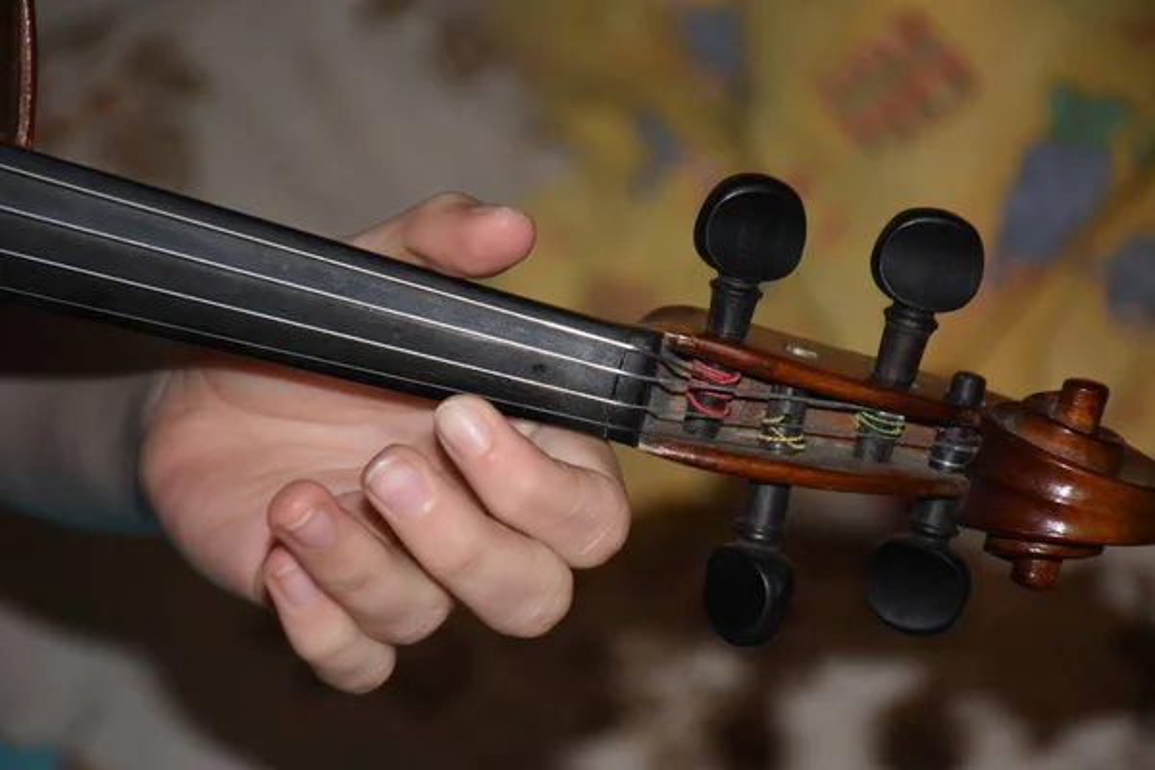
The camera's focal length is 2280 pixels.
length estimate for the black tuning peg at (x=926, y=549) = 4.9 cm.
